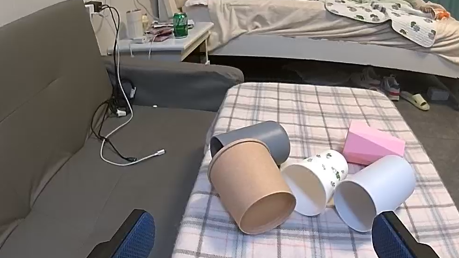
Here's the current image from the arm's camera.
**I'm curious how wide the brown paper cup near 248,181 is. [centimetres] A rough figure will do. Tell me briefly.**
8 centimeters or so.

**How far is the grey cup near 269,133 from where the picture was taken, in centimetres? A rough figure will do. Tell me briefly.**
Maybe 41 centimeters.

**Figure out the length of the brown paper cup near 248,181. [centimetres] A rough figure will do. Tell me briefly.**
About 12 centimeters, I think.

